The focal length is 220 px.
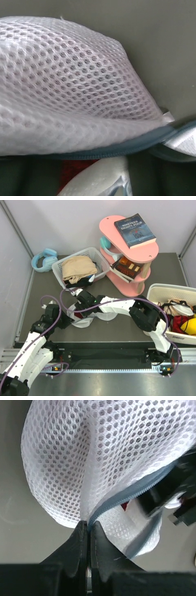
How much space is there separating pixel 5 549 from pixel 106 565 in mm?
160

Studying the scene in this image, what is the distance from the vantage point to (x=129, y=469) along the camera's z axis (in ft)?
0.47

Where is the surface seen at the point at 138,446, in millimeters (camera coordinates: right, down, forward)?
(24, -32, 137)

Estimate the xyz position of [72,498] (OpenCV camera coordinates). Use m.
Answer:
(-0.019, 0.000, 0.162)

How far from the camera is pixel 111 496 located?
141 millimetres

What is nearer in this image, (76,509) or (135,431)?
(135,431)

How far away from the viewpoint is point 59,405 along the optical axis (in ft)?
0.44

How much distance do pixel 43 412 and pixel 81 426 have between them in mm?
28

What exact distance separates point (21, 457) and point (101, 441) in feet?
0.27

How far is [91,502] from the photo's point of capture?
0.468 feet

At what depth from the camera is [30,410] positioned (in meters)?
0.15

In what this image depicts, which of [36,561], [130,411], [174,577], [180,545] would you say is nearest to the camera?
[174,577]

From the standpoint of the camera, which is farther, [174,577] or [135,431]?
[135,431]

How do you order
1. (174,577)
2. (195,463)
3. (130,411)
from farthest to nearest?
(195,463), (130,411), (174,577)

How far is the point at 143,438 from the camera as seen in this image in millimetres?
135

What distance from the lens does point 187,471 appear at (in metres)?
0.16

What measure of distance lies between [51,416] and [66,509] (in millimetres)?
68

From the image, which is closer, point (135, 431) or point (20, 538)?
point (135, 431)

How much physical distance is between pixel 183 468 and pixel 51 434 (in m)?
0.10

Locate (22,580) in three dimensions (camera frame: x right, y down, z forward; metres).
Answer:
(-0.011, 0.012, 0.032)

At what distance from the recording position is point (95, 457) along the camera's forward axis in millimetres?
132

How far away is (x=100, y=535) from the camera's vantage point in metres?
0.11
